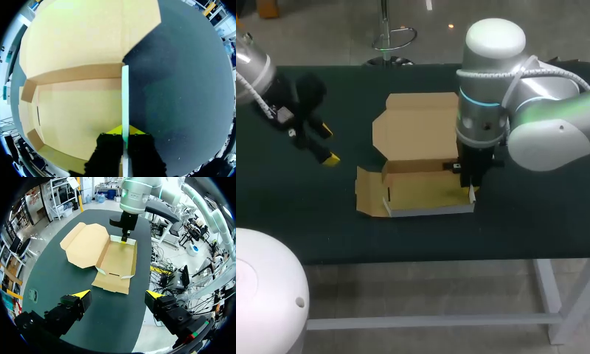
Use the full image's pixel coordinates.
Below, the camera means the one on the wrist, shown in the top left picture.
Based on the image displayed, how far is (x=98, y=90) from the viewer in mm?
112

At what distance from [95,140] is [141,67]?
0.400 ft

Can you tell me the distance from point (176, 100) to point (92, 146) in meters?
0.144

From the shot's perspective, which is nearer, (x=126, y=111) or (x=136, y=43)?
(x=126, y=111)

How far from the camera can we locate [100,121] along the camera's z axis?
104mm

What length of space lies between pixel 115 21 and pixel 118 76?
4.51 inches

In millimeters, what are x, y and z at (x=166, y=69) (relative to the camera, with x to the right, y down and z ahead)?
(69, -29, 107)

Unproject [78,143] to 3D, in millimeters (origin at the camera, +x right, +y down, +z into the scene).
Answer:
(-66, 86, 102)

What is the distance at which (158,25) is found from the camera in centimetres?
11.7

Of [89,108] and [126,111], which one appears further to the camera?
[89,108]

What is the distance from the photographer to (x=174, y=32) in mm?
113

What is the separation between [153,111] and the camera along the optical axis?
0.102 metres

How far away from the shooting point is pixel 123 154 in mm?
66

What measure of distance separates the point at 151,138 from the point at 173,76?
0.093 meters

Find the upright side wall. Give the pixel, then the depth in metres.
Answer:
(125,94), 0.077 metres

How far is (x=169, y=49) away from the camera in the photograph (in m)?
0.110

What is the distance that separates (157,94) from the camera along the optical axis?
104mm
